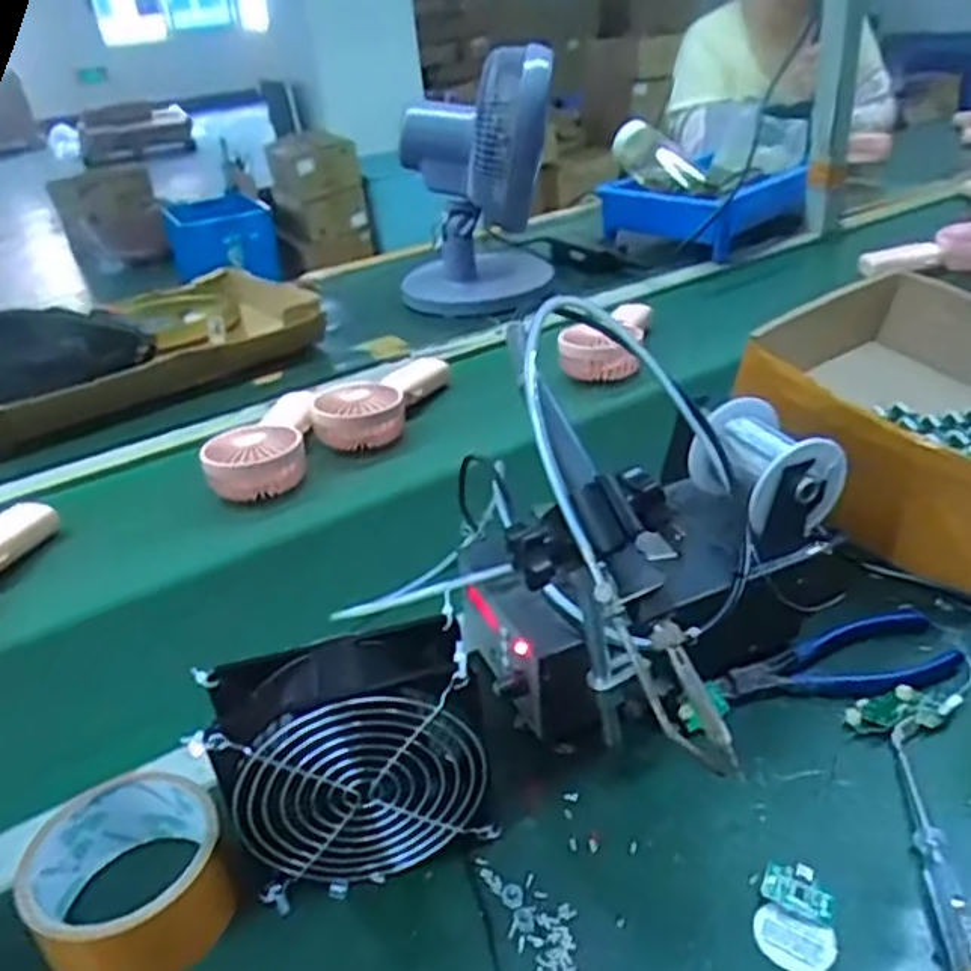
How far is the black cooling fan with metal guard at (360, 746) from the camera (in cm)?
40.8
